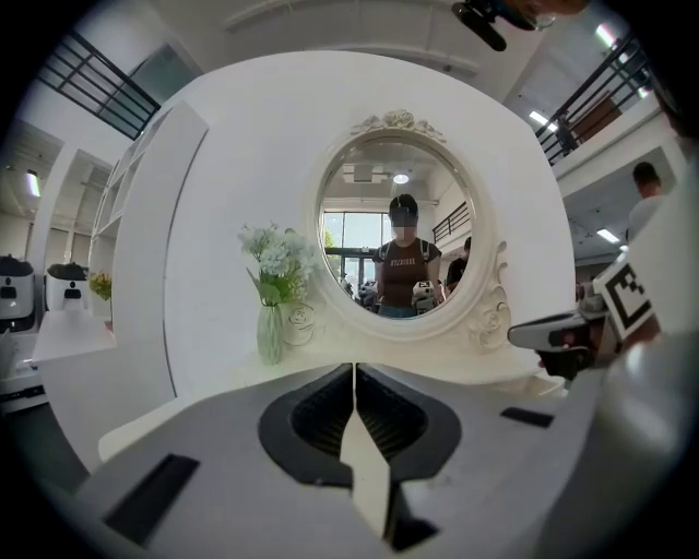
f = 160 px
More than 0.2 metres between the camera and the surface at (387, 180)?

yes

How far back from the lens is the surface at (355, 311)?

38 centimetres

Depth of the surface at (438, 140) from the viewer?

38 centimetres

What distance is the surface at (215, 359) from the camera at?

46 centimetres

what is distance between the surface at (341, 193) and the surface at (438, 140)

36 centimetres

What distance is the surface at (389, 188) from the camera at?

44 centimetres

